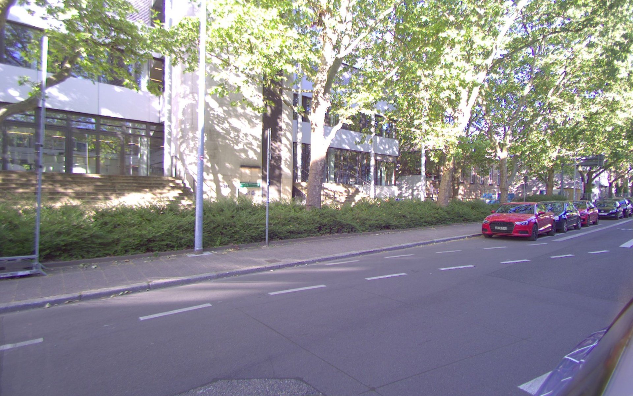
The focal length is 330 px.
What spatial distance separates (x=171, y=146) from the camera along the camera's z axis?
17.5m

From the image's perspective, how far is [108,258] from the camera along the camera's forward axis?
6.92 m

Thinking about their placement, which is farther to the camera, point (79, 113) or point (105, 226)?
point (79, 113)

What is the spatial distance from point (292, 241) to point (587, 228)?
15.5 meters

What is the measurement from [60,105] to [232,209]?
13770mm

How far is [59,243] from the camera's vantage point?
6456 mm

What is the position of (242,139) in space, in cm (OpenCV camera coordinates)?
(-377, -285, 1778)

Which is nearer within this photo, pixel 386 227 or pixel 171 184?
pixel 386 227

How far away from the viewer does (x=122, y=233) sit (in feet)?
24.3

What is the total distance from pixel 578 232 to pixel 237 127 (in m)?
16.9

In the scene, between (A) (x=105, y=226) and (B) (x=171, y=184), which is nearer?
(A) (x=105, y=226)

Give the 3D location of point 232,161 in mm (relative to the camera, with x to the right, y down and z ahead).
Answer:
(-4229, -1688, 17395)

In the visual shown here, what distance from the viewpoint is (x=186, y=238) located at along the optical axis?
8.13 metres

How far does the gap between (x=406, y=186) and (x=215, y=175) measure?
32.9 meters

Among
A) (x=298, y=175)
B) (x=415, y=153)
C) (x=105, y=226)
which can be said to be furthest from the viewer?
(x=415, y=153)

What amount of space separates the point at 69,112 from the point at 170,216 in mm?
13181

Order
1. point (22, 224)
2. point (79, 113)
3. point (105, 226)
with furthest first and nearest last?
point (79, 113) > point (105, 226) > point (22, 224)

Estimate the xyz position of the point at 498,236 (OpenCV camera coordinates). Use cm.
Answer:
(745, 162, 1308)

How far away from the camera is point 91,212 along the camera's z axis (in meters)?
8.15

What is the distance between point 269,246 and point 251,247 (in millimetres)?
503

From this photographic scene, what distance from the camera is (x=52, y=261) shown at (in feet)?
20.8

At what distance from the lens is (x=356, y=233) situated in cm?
1186

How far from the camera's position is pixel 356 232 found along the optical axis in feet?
38.8
